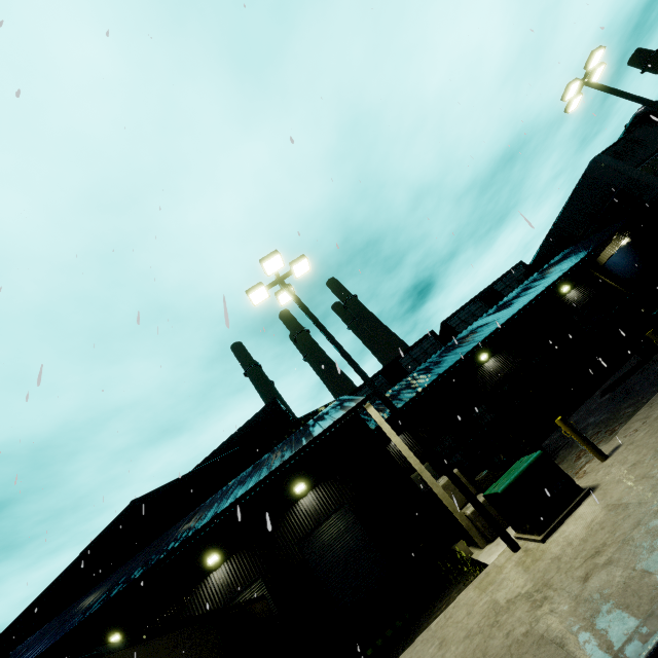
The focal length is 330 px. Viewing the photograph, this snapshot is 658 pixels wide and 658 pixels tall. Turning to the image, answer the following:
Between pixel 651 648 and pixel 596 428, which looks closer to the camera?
pixel 651 648

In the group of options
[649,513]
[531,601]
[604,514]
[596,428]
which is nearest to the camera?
[649,513]

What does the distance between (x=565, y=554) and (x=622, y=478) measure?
6.52 ft

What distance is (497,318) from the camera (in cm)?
2202

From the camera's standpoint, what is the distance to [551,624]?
4195 mm

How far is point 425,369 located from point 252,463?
12665 millimetres

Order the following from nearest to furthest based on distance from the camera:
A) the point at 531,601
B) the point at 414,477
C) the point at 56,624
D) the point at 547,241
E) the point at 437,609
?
the point at 531,601 < the point at 437,609 < the point at 56,624 < the point at 414,477 < the point at 547,241

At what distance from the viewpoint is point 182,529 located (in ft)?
43.2

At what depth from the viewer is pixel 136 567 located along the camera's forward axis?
1254 cm

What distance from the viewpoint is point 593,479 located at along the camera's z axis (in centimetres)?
710

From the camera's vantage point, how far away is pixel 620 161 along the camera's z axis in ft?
74.8

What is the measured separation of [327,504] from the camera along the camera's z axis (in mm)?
16141

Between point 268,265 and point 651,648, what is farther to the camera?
point 268,265

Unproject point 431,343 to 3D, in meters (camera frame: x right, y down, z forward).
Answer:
(9.18, 1.34, 29.52)

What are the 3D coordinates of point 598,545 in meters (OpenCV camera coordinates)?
(4.01, 3.21, 4.88)

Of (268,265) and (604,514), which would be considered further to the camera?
(268,265)

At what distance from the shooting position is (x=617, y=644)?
3.23 metres

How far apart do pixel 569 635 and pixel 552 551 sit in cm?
233

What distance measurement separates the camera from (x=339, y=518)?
16.0m

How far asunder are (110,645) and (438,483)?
385 inches

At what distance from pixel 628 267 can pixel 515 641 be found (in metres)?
31.1

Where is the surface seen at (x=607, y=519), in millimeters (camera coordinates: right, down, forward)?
(4494, 3082, 5316)

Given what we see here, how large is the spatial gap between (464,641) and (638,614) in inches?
130
